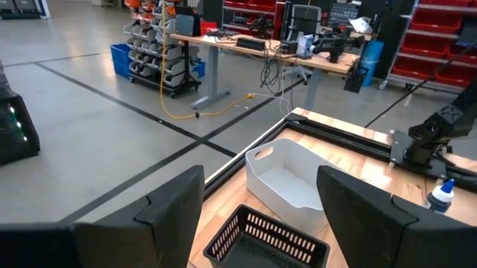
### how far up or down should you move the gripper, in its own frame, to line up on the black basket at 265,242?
Move 25.3cm down.

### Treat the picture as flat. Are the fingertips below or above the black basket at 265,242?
In the picture, the fingertips are above the black basket at 265,242.

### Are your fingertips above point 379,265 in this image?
Yes.

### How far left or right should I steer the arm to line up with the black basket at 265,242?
Probably 3.2cm right.

